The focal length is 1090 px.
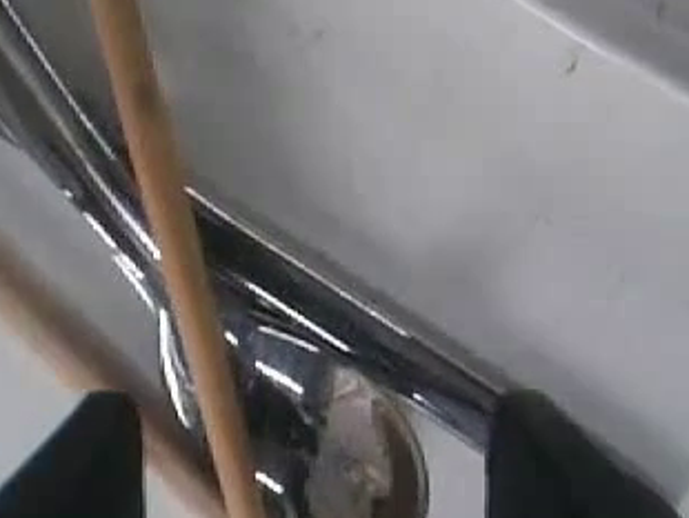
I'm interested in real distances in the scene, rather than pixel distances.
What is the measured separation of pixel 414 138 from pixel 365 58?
0.052ft

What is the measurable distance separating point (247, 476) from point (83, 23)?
78 millimetres

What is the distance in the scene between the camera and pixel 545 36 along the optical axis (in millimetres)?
185

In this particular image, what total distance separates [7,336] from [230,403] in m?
0.040

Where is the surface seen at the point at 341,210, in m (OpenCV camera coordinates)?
(-0.001, -0.008, 0.184)

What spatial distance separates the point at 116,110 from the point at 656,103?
0.091 meters

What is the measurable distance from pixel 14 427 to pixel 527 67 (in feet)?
0.345

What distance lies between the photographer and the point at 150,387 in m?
0.185

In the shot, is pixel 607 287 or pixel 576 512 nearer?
pixel 576 512

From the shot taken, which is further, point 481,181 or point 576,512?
point 481,181

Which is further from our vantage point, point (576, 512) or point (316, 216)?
point (316, 216)

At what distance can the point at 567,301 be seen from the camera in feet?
0.622

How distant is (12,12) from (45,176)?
2.7cm

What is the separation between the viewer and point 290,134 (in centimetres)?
18.2

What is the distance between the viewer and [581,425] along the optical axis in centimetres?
10.9

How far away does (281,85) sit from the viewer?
7.14 inches

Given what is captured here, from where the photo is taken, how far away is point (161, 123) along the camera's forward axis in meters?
0.175

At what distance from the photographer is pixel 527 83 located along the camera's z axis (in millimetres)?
185

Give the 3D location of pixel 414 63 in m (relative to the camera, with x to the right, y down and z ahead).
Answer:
(0.012, -0.033, 0.183)

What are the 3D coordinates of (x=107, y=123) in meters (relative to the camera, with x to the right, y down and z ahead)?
(-0.039, -0.022, 0.178)

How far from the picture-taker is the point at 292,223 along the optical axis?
18.4 centimetres
